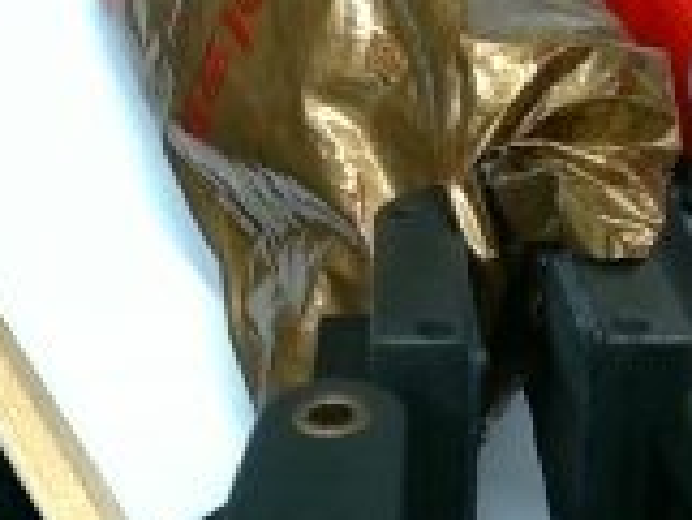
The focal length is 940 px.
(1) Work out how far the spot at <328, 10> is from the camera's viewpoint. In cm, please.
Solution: Approximately 10 centimetres
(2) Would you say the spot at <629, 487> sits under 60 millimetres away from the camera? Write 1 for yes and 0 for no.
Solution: 0
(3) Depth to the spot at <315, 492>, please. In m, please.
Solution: Approximately 0.06 metres
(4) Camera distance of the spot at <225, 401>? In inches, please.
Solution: Approximately 6 inches
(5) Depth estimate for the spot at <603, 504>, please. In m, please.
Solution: Approximately 0.08 metres
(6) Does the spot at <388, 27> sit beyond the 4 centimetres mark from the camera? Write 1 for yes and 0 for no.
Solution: 1
